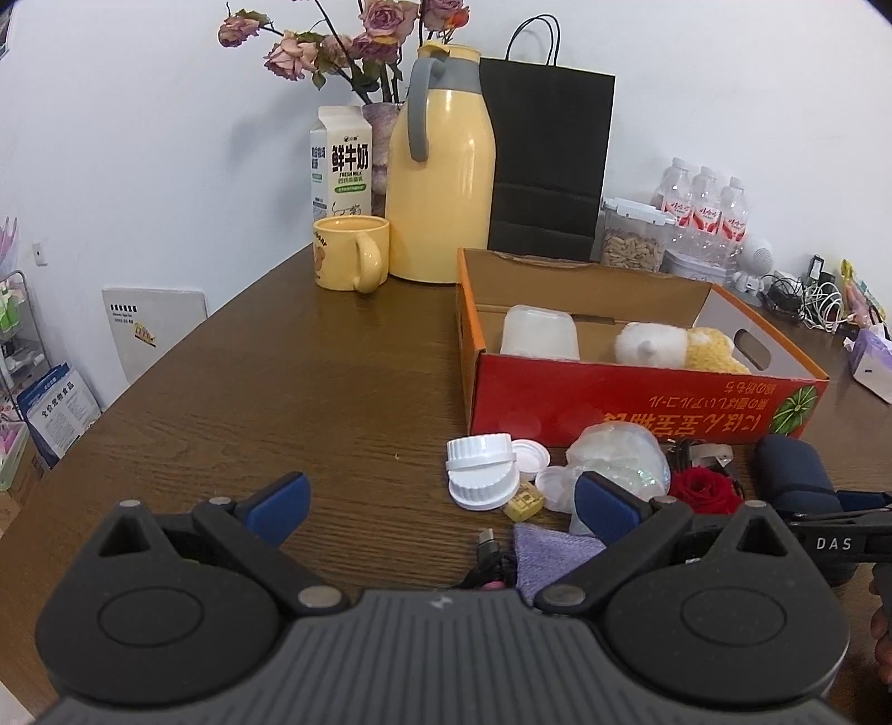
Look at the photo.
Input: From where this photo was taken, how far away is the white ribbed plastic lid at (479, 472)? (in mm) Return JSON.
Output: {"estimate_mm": 224}
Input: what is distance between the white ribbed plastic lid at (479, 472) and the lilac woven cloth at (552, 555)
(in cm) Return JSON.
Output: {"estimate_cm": 6}
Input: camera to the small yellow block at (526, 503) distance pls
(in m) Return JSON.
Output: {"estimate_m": 0.22}
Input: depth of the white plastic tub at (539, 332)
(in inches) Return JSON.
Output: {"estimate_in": 13}
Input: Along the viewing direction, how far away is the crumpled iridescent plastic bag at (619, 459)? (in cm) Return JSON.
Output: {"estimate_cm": 19}
